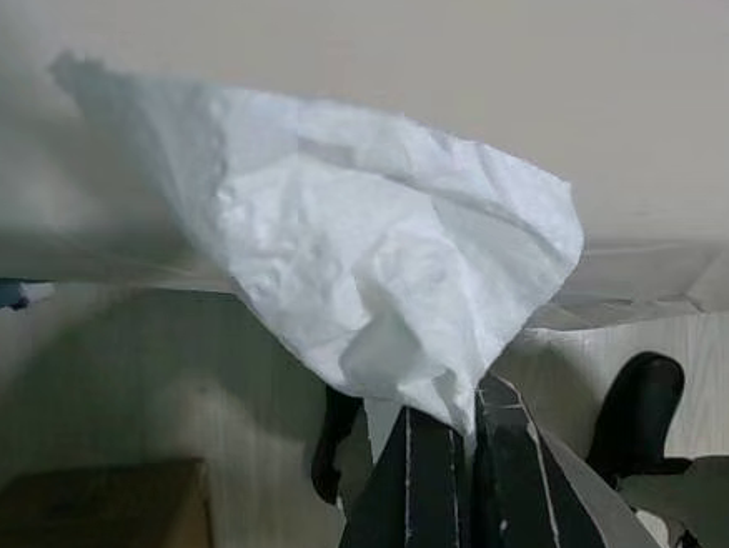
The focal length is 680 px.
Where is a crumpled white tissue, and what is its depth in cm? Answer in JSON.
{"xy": [357, 254], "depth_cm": 8.5}
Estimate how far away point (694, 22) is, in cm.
24.2
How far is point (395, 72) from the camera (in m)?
0.243
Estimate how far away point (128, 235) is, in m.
0.247
